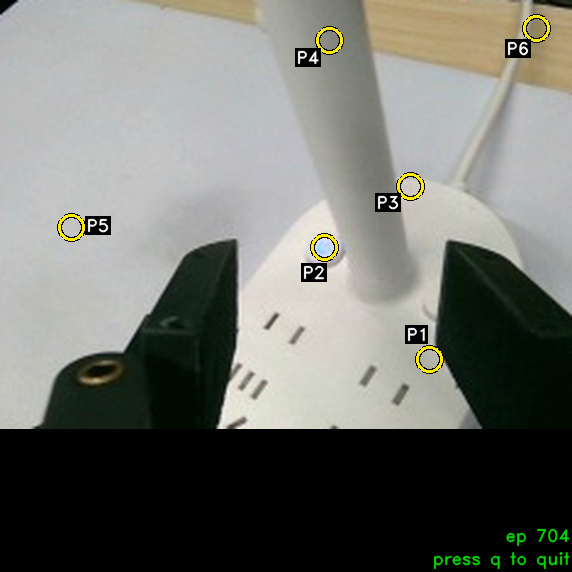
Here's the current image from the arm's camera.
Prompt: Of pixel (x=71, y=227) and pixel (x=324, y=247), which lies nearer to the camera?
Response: pixel (x=324, y=247)

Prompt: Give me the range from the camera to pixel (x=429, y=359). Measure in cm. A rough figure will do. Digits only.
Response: 17

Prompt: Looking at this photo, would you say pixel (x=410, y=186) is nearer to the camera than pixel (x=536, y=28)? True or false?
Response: true

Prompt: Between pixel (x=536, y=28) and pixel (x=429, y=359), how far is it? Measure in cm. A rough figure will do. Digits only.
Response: 26

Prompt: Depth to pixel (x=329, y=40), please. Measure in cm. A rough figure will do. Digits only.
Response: 11

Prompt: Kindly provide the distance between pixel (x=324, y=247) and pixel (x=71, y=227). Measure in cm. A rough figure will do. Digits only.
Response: 17

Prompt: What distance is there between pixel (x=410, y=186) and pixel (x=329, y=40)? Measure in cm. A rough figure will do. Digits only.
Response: 12

